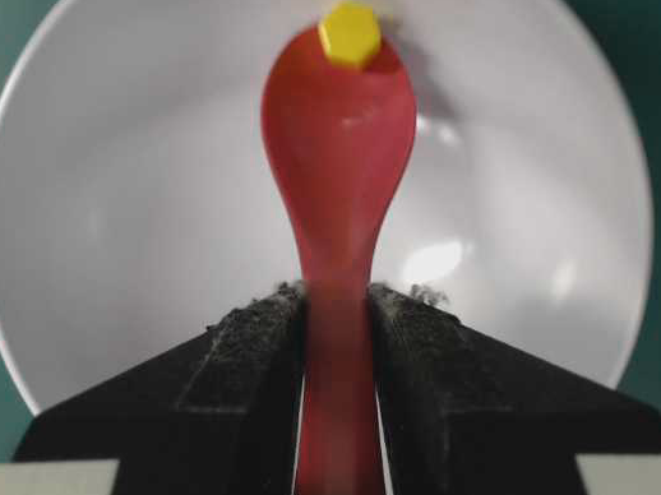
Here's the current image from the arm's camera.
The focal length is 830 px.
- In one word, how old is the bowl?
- Unknown
- depth of the bowl at (116, 221)
Report lengths in millimetres.
- It's roughly 234 millimetres from the lens.
- Okay, pixel (522, 169) versus pixel (55, 465): which one's closer to the camera?
- That's pixel (55, 465).
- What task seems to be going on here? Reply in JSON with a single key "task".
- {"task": "using a gripped spoon to scoop up or put down a small yellow piece at the bowl"}
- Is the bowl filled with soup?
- No, there is no soup in the bowl.
